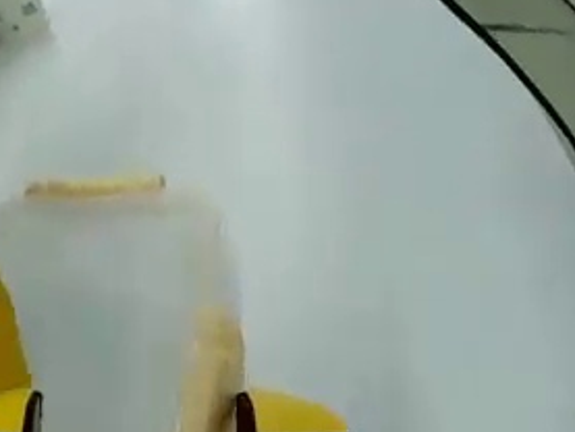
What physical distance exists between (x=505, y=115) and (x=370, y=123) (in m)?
0.107

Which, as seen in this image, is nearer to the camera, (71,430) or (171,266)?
(71,430)

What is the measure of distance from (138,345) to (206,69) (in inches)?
8.84

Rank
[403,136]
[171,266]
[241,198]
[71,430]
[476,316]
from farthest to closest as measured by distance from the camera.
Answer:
[403,136]
[241,198]
[171,266]
[476,316]
[71,430]

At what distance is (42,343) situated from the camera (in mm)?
195

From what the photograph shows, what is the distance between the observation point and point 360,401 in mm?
182

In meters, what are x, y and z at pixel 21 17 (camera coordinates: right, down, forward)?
(-0.287, -0.229, 0.393)

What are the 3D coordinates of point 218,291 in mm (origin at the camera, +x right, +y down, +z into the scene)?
(-33, 38, 216)

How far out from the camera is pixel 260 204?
0.249 m

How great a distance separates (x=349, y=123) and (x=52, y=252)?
8.05 inches

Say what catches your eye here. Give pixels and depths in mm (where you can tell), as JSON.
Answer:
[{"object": "clear plastic container", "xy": [106, 300]}, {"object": "white table", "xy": [397, 154], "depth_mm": 268}]

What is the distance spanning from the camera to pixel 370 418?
0.581ft

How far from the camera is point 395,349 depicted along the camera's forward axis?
0.642 feet

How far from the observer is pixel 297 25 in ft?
1.203

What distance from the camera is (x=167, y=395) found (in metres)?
0.183

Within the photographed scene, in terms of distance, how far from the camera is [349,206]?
246 millimetres

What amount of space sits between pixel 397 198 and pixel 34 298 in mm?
212
